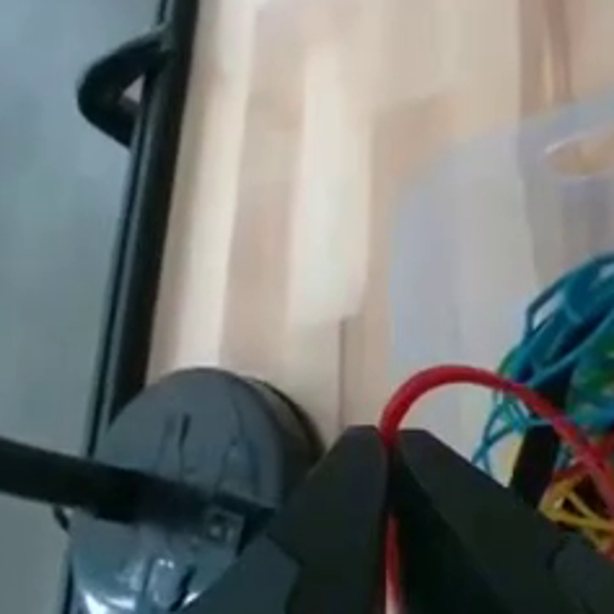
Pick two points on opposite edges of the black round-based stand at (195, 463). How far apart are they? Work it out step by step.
Physical size ≈ 12.5 cm
Endpoints: (78, 605), (261, 384)
Apparent size = √((261 - 78)² + (605 - 384)²) = 287 px
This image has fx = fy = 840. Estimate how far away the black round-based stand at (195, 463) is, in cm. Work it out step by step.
Distance from the camera = focal length × physical size / apparent size = 840 × 12.5 / 287 = 36.6 cm
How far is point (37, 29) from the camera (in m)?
2.914
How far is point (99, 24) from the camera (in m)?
2.611
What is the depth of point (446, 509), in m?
0.081
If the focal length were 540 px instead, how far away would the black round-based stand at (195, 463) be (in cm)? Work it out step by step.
Distance from the camera = focal length × physical size / apparent size = 540 × 12.5 / 287 = 23.5 cm
